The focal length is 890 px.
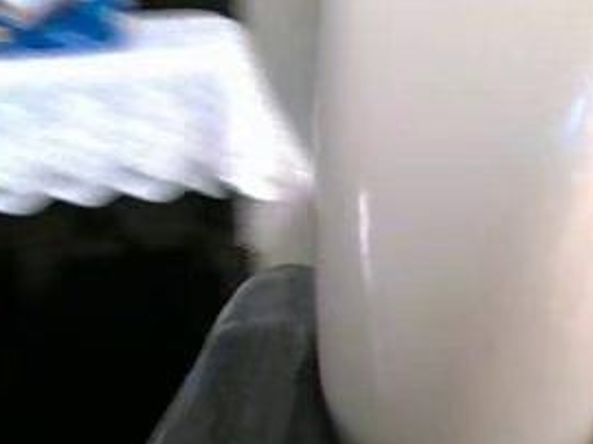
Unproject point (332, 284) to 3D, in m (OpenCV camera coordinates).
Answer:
(0.003, 0.004, 0.062)

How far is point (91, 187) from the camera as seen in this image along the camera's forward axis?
0.72 meters

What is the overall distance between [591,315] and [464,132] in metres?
0.01

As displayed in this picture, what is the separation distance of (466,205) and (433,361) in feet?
0.03

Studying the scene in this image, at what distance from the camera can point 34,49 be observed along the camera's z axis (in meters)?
0.77

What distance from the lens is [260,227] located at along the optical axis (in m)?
0.73

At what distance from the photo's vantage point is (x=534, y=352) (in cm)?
5.7

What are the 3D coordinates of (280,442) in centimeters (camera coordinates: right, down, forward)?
(-0.1, 1.5, 6.0)

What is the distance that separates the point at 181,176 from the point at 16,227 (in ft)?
0.47

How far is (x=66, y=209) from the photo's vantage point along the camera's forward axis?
73.6 centimetres

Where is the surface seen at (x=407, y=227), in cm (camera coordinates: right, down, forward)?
(0.7, 0.0, 5.8)

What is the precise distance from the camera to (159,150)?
0.72 m

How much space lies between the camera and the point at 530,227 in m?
0.06

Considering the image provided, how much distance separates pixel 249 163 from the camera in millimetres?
704

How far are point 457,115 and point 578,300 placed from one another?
14 mm

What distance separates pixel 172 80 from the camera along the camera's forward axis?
716 millimetres
